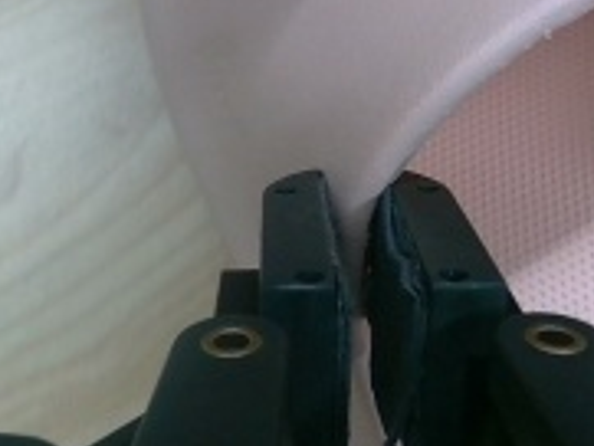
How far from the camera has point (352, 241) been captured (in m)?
0.116

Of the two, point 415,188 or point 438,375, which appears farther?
point 415,188

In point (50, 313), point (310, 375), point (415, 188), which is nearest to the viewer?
point (310, 375)

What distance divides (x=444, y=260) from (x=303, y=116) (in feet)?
0.169

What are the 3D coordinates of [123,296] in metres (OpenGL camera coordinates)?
(-0.052, -0.022, -0.211)

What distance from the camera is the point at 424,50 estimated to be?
10.6 cm

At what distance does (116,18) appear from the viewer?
0.224 metres

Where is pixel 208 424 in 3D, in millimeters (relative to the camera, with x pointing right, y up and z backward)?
(-8, -19, -65)

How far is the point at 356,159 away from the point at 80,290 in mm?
125

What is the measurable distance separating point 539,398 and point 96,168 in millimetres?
175

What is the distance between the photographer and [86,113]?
220 mm

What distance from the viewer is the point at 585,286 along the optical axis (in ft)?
0.619

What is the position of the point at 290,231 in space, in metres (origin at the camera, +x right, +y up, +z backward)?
(-0.001, -0.001, -0.096)

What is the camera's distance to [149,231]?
0.704 ft

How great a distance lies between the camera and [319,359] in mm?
84

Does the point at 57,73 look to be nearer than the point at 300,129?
No

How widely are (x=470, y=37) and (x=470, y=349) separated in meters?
0.045

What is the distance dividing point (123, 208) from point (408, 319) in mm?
146

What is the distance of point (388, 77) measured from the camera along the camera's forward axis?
110mm

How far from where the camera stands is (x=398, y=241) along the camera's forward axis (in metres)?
0.098

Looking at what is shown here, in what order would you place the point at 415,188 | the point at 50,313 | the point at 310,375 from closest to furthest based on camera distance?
1. the point at 310,375
2. the point at 415,188
3. the point at 50,313

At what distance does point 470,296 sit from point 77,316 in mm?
155
